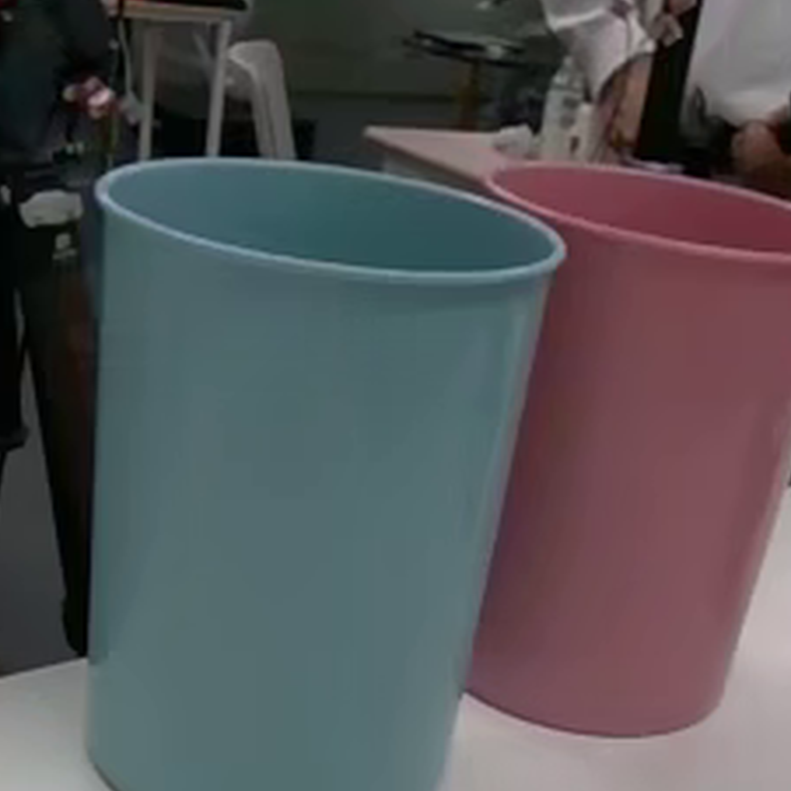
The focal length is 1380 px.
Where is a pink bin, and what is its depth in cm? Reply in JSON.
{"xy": [677, 372], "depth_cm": 50.9}
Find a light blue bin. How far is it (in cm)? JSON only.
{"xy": [302, 442], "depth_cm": 40.6}
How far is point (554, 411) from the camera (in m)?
0.53
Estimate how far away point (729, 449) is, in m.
0.53
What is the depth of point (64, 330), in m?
0.63
